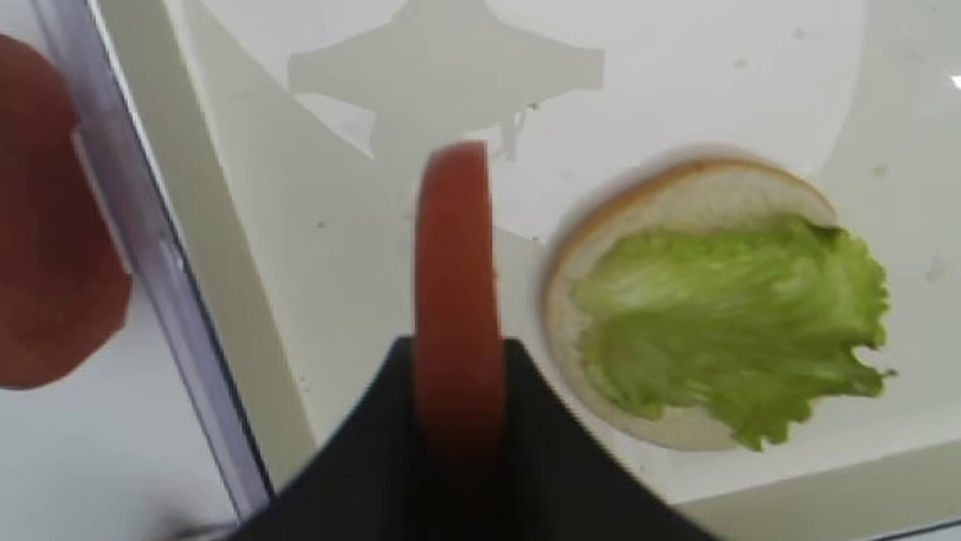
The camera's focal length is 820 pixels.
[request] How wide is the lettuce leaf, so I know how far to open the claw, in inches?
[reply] 3.2 inches
